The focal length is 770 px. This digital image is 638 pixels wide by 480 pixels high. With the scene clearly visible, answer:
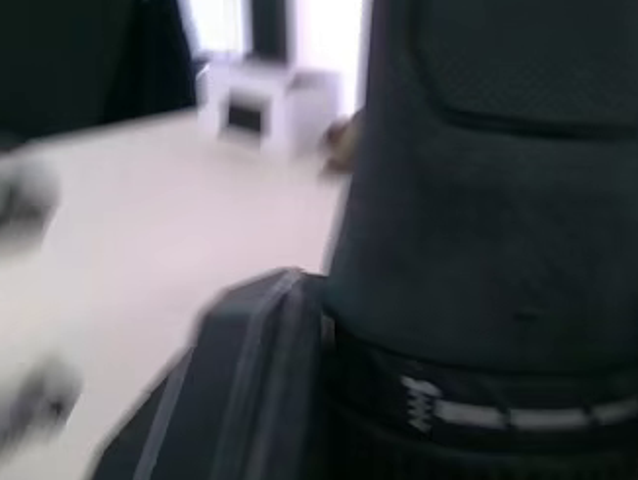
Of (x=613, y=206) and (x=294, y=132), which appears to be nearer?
(x=613, y=206)

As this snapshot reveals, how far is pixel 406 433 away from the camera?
0.07 metres

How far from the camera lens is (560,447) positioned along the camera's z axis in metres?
0.07

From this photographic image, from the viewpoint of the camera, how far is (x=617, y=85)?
0.232 ft

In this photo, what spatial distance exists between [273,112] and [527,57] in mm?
647

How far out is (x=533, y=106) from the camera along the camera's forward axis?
0.07 meters

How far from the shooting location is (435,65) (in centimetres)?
7.2

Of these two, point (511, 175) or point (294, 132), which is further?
point (294, 132)

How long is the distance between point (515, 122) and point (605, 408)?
0.096 feet

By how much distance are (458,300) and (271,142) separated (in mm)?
653

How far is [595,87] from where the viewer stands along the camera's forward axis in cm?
7.1

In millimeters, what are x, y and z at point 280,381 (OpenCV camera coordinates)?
(-3, 13, 70)

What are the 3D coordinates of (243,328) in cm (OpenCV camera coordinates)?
(-0.7, 0.9, 7.8)

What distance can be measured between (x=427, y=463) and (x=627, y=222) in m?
0.03

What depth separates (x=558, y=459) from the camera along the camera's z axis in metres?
0.07

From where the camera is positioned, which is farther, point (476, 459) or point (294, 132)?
point (294, 132)

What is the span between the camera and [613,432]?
2.91 inches

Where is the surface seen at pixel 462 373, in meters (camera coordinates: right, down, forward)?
(0.014, 0.013, 0.073)

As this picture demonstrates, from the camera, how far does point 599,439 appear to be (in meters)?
0.07

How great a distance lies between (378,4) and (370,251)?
25 mm
